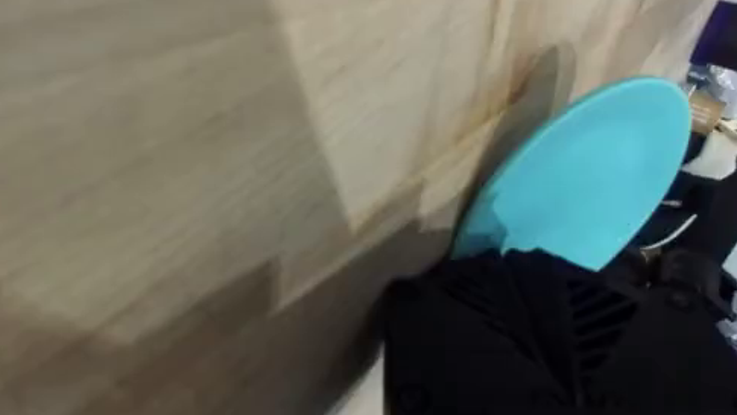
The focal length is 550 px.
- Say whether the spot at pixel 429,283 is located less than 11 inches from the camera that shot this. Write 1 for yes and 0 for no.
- 1
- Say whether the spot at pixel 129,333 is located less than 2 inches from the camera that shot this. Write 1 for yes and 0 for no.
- 0
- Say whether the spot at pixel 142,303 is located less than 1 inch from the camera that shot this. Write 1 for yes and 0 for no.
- 0
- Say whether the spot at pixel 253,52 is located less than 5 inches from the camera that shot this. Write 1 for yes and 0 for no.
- 1
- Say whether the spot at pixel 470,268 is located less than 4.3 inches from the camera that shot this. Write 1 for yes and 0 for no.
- 0
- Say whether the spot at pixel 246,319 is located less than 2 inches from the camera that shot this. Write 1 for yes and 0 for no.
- 0
